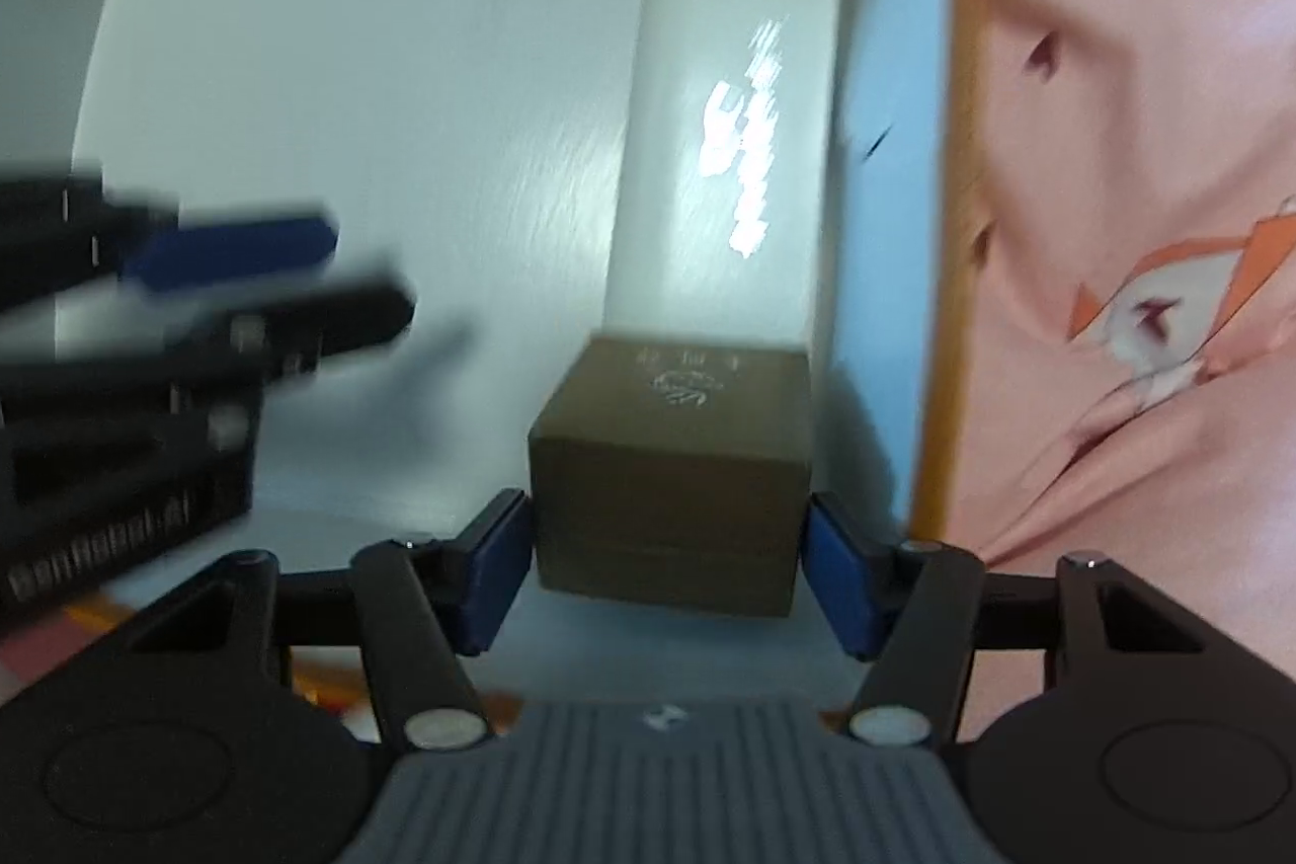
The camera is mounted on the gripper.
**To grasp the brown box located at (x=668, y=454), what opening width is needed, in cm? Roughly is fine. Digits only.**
4

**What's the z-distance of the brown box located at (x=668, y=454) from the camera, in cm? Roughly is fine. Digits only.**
12

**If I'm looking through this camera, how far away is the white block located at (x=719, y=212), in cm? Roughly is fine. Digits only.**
18

